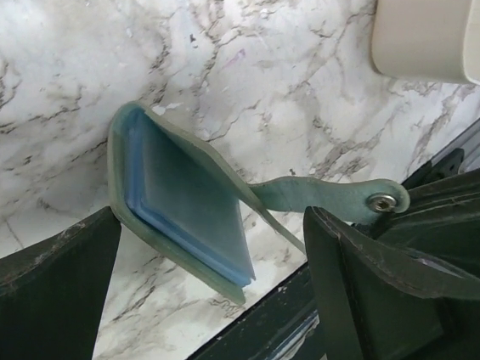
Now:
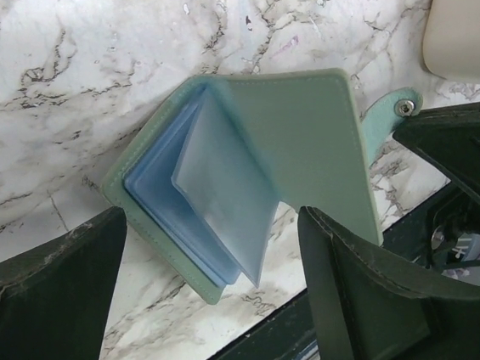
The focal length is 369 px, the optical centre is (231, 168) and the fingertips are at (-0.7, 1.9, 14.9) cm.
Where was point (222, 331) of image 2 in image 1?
[192, 336]
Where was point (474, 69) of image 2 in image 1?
[422, 69]
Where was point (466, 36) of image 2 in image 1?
[409, 38]
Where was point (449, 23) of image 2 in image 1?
[394, 27]
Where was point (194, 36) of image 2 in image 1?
[140, 57]
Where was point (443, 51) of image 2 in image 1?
[391, 53]
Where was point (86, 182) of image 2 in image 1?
[41, 205]
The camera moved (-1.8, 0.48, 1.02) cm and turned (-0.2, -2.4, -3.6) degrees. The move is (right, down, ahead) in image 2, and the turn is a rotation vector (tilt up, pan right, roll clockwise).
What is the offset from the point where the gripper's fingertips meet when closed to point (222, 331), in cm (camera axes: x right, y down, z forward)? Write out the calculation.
In image 1: (192, 336)
Lens distortion: small
With the camera's turn undone = (192, 336) rotated by (0.2, 2.4, 3.6) degrees = (197, 331)
Shift in x = 197 - 222 = -25 px
Pixels from centre = 197 - 231 = -34 px
Depth = (focal length * move right - pixels from centre * move ahead) / shift = (369 * (-1.8) - (-34) * 1.02) / (-25) = (-664.2 - (-34.68)) / (-25) = -629.52 / (-25) = 25.2 cm
Right of the camera = (x - centre x) * depth / focal length = (222 - 231) * 25.2 / 369 = -0.6 cm
Down from the camera = (y - centre y) * depth / focal length = (331 - 168) * 25.2 / 369 = 11.1 cm
From the fingertips = (right, down, depth) - fingertips = (-0.6, 11.1, 25.2) - (-0.7, 1.9, 14.9) = (0.1, 9.2, 10.3) cm
If I closed now, would that point be between the fingertips? no
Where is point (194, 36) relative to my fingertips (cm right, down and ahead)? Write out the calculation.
In image 1: (140, 57)
Lens distortion: small
With the camera's turn undone = (140, 57) rotated by (0.2, 2.4, 3.6) degrees = (163, 52)
Shift in x = 163 - 194 = -31 px
Pixels from centre = 163 - 231 = -68 px
Depth = (focal length * move right - pixels from centre * move ahead) / shift = (369 * (-1.8) - (-68) * 1.02) / (-31) = (-664.2 - (-69.36)) / (-31) = -594.84 / (-31) = 19.2 cm
Right of the camera = (x - centre x) * depth / focal length = (194 - 231) * 19.2 / 369 = -1.9 cm
Down from the camera = (y - centre y) * depth / focal length = (36 - 168) * 19.2 / 369 = -6.9 cm
From the fingertips = (right, down, depth) - fingertips = (-1.9, -6.9, 19.2) - (-0.7, 1.9, 14.9) = (-1.2, -8.8, 4.3) cm
If I closed now, would that point be between the fingertips? no
